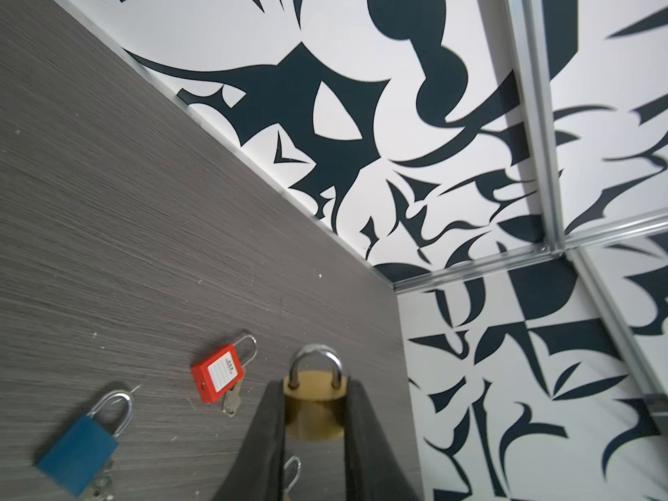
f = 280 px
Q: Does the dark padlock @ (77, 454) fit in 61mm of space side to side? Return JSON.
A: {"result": true}
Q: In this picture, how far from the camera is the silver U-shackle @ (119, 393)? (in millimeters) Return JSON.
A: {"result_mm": 237}
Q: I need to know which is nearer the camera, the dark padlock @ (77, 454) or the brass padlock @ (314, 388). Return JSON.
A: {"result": "brass padlock"}
